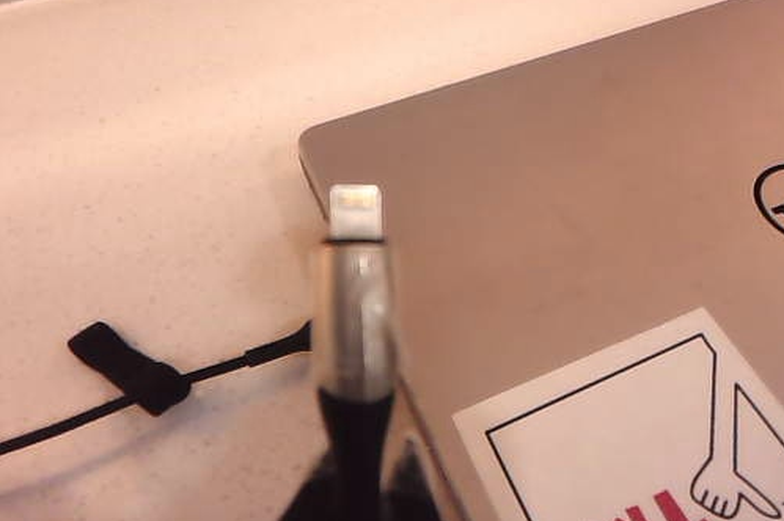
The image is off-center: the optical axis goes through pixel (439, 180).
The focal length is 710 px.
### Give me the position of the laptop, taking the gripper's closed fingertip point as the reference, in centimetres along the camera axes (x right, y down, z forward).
11.0, -4.0, 17.6

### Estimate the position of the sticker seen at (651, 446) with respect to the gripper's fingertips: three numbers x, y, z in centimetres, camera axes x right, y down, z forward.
6.9, 3.7, 10.8

